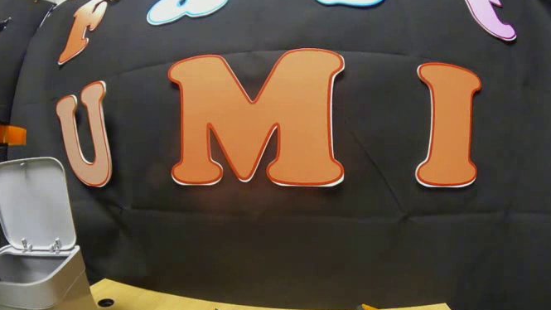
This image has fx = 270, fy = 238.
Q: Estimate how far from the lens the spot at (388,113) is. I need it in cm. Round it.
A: Roughly 48 cm from the viewpoint.
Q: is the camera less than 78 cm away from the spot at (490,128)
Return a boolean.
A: True
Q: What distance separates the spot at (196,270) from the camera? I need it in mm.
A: The camera is 589 mm from the spot at (196,270).
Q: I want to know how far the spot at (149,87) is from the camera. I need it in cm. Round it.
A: Estimated at 57 cm.
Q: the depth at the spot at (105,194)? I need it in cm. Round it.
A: 61 cm.
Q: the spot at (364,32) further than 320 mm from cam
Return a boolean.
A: True
